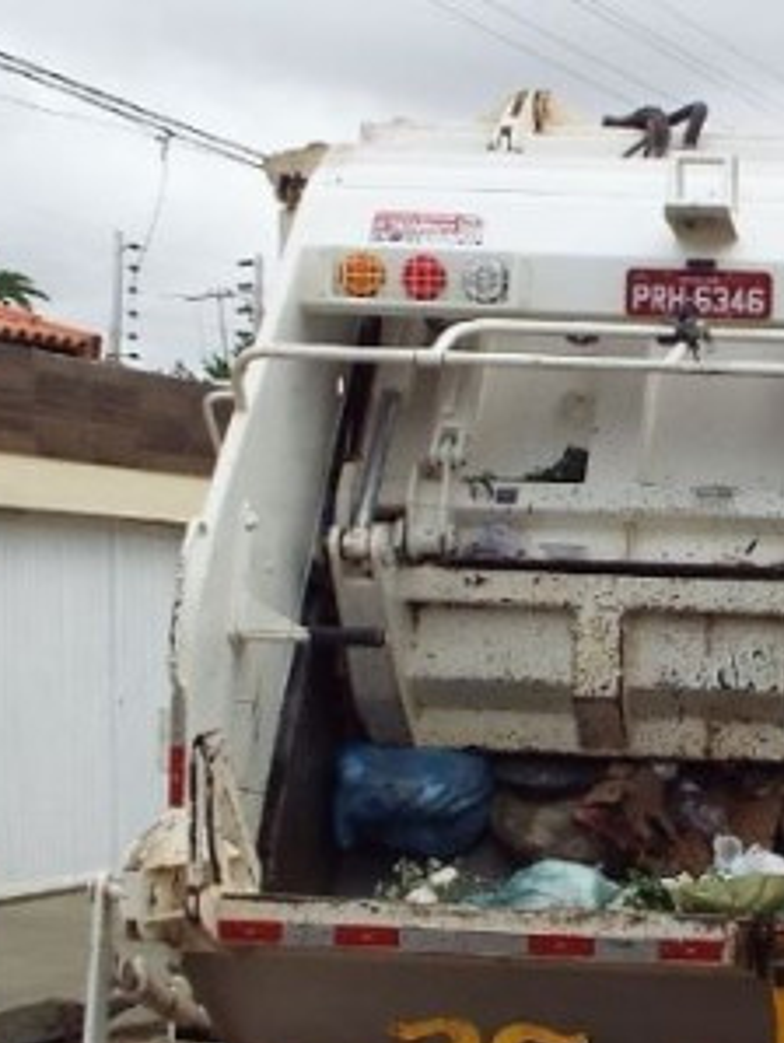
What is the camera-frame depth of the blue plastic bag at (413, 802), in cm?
627.7
